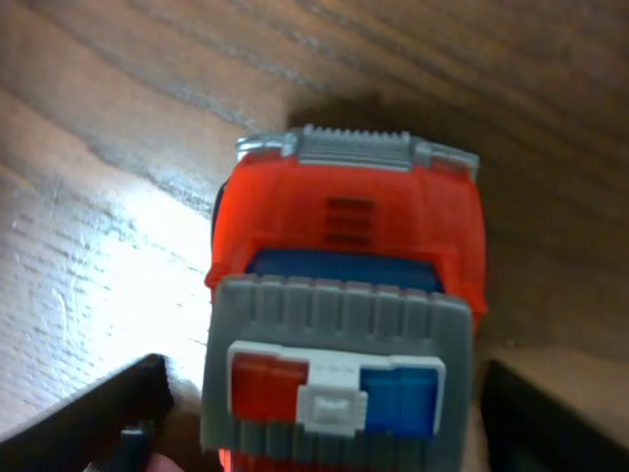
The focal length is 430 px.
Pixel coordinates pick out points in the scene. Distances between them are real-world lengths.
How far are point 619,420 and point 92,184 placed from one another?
0.594 ft

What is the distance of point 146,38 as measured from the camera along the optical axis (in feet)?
0.38

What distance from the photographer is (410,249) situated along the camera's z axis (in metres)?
0.07

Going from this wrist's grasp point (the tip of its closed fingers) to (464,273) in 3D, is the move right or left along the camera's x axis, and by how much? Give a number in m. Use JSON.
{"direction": "right", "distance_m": 0.027}

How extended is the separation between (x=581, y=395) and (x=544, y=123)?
0.09m

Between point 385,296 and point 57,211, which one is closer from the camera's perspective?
point 385,296

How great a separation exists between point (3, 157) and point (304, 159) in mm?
106

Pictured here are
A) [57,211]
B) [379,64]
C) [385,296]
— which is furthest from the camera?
[57,211]

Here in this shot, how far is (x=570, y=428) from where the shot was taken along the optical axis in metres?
0.06

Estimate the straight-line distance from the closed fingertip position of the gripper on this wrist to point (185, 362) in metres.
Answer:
0.07

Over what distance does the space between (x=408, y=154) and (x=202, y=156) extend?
6.5 cm

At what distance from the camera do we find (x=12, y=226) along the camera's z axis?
5.37 inches

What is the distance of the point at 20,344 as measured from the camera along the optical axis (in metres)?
0.15

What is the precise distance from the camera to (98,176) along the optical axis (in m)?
0.13

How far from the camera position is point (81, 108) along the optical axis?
4.88 inches

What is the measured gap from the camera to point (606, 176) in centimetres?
11.4

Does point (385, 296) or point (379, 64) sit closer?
point (385, 296)

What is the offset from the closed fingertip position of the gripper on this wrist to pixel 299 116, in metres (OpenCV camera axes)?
(-0.005, -0.068, 0.024)

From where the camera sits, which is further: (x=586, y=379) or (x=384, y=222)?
(x=586, y=379)

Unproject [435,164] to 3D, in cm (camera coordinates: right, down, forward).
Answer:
(2.5, -1.5, 8.6)

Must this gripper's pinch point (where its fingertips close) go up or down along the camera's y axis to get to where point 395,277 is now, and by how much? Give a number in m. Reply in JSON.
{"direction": "up", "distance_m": 0.028}

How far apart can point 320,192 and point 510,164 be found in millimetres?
67

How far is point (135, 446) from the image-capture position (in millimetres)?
84

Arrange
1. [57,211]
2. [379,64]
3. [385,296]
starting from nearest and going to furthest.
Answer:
[385,296], [379,64], [57,211]

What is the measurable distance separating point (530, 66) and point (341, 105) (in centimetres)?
5.0

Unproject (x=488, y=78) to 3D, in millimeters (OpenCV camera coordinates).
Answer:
(46, -42, 111)

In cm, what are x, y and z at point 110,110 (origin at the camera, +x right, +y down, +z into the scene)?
(-5.9, -3.6, 12.3)
